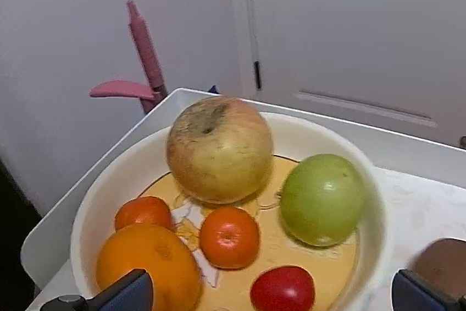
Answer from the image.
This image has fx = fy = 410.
If the brown kiwi were pushed straight away from the green fruit at (323,193), which way would it move from the camera's view, left or right?
(A) left
(B) right
Answer:
B
If a cursor moved straight across the picture from right to left, would it pass the small red tomato at (283,292) before the brown kiwi?
(A) yes
(B) no
Answer:
B
For the green fruit at (323,193) to come late in a sideways sweep across the picture, which side should the sweep start on, left or right?
(A) left
(B) right
Answer:
A
